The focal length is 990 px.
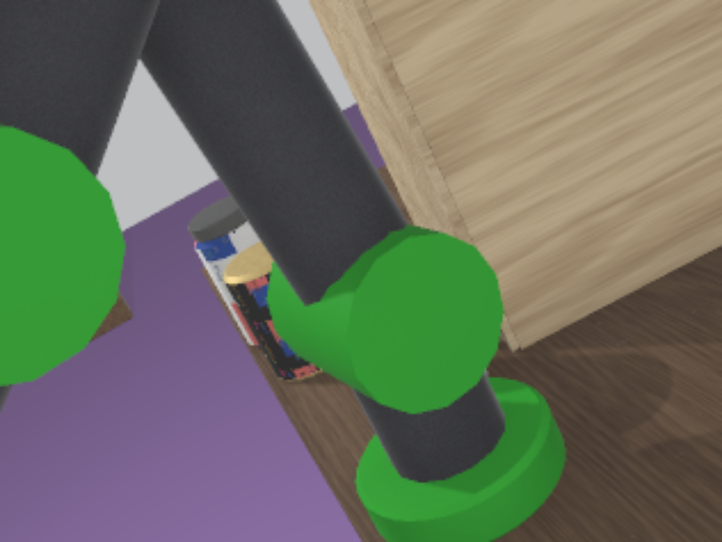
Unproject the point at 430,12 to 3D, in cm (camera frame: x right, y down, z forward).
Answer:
(4.7, -17.2, 65.3)

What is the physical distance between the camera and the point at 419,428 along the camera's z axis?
581 mm

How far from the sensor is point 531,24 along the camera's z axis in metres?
0.669

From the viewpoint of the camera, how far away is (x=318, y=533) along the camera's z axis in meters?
2.177

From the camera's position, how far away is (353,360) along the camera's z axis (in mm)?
525

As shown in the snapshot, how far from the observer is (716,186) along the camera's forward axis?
737 mm

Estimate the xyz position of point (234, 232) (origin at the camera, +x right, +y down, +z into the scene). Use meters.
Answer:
(-0.115, -0.036, 0.901)

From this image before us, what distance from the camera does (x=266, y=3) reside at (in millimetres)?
494

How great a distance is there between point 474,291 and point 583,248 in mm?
208

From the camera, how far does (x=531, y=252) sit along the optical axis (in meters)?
0.726

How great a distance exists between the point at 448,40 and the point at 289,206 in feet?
0.695

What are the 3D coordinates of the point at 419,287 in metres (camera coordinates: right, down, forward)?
(0.032, 0.009, 0.536)

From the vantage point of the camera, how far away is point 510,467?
579 millimetres

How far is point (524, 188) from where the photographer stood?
70.8cm
